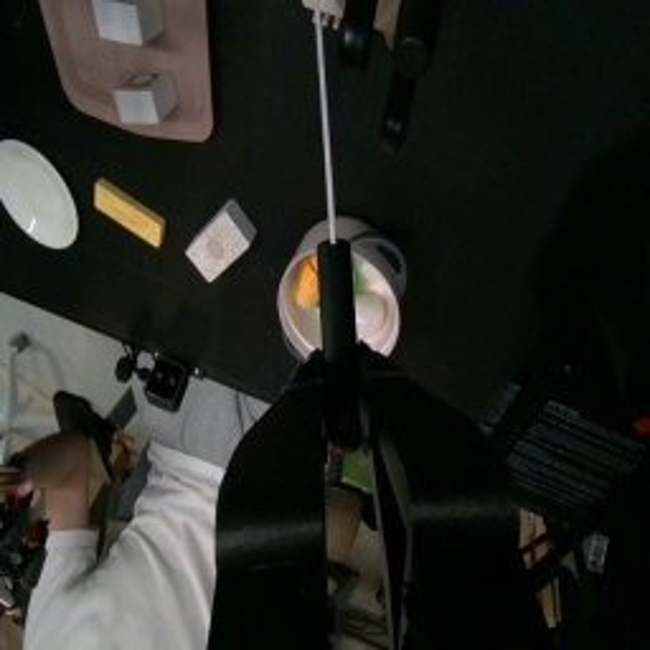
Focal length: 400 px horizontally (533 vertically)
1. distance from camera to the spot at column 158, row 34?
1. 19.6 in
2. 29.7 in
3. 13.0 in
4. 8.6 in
3.
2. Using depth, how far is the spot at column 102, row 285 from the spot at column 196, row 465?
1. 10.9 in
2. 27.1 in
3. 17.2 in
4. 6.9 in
3.
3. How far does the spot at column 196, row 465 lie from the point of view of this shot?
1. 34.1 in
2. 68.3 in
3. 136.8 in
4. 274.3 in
1.
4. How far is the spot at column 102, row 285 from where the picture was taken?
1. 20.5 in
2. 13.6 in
1.
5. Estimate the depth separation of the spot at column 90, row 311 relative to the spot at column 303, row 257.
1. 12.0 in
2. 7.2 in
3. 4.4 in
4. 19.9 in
2.
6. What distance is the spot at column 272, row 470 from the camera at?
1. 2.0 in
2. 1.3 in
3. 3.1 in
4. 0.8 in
3.
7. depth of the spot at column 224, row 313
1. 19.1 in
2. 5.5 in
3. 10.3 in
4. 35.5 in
1.
